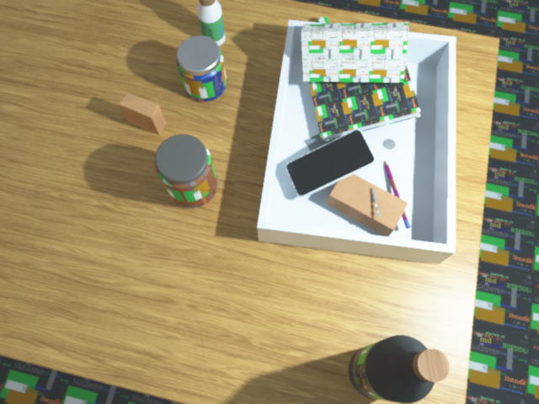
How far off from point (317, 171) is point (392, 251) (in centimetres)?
17.8

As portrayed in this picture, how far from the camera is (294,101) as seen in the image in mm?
904

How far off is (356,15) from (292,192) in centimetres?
40.8

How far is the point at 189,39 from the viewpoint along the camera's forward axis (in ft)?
2.761

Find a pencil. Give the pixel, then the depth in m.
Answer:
(396, 193), 0.819 m

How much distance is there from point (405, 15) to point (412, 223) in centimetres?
141.3

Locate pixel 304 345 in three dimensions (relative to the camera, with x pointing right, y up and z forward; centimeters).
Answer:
(5.4, -22.4, 75.3)

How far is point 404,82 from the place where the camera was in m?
0.838

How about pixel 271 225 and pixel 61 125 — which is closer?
pixel 271 225

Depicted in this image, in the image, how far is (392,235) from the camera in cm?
81.1

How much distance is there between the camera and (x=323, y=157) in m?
0.813

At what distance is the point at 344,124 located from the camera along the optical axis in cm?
84.6

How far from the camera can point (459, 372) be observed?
2.417 feet

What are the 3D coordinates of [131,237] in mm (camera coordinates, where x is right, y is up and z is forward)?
(-233, -61, 817)

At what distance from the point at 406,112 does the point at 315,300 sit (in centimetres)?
35.1

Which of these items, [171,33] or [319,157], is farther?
[171,33]

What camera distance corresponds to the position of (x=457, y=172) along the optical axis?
33.58 inches

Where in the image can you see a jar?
[201,68]

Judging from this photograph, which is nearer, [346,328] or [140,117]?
[346,328]
